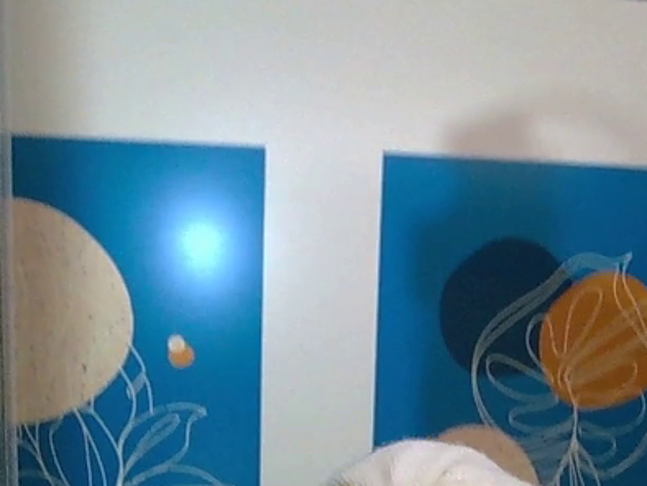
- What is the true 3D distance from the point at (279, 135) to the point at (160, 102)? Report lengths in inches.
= 4.8
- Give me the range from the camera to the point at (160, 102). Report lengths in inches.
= 26.7
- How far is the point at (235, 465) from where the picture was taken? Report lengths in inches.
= 27.6
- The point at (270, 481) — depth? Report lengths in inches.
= 27.6
